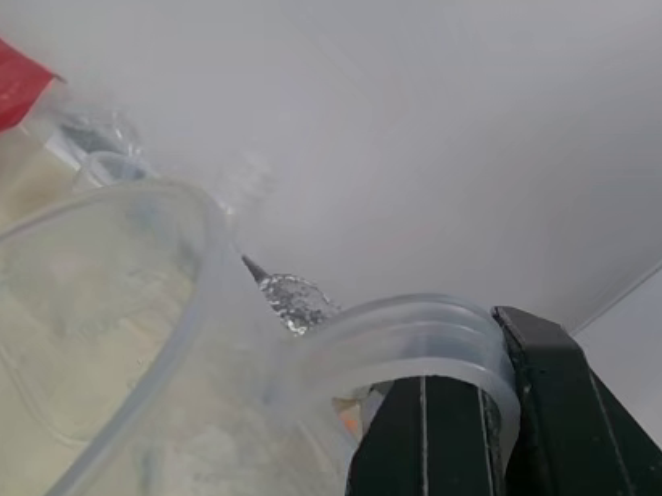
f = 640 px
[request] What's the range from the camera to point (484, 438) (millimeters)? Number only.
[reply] 64
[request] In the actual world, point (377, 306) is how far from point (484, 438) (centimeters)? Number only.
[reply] 2.4
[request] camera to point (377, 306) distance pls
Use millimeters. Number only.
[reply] 82
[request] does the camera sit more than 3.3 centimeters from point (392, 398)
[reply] yep
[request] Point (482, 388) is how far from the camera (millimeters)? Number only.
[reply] 71
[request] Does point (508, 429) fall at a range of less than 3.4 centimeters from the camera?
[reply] nope
